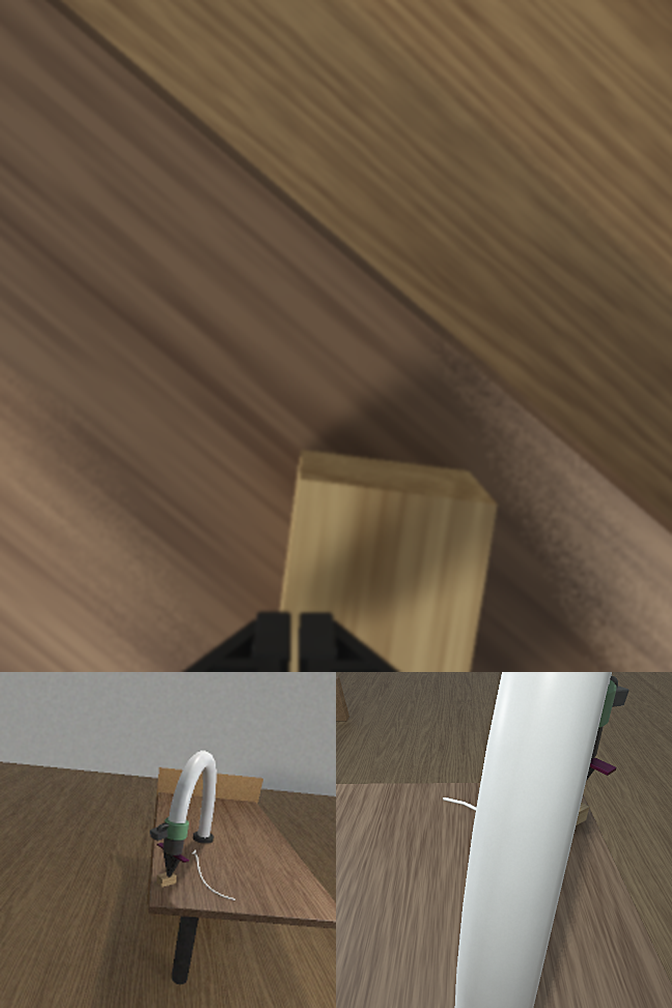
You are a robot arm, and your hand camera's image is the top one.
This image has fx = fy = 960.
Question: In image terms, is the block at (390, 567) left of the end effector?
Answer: no

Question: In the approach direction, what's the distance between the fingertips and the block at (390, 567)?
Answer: around 0.5 centimeters

